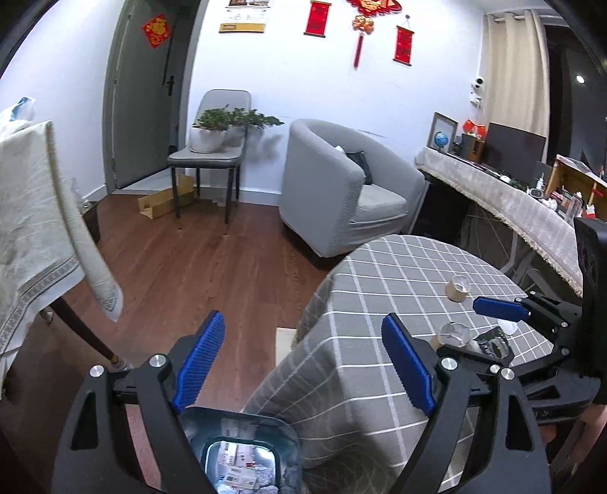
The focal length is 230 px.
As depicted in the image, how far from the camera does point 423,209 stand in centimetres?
148.6

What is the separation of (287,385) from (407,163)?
1.351 m

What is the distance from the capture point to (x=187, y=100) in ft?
4.055

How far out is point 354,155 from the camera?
135.7 cm

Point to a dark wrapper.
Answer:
(492, 344)

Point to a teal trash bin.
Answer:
(242, 448)

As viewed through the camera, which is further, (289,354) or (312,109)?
(312,109)

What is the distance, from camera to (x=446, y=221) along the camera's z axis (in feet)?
5.036

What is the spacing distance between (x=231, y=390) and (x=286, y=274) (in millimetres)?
602

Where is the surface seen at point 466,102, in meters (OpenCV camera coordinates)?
(1.333, -1.204, 1.228)

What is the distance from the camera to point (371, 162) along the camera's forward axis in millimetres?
1348

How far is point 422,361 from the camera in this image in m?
0.075

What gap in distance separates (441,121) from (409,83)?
391 mm

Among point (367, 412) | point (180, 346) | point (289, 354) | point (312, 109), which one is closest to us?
point (180, 346)

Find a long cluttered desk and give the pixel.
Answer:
(512,190)

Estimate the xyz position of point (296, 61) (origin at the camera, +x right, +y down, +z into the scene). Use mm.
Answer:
(-37, -1239, 1146)

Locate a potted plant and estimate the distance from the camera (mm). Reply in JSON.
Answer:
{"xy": [207, 138], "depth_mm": 1092}

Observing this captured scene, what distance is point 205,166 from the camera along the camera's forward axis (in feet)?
3.511

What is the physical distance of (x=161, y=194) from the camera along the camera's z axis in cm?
139.0

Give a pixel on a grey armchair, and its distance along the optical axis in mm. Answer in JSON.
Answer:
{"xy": [341, 190], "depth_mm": 882}

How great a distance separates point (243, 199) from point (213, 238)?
1.781ft

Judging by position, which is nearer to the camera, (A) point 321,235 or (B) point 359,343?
(B) point 359,343
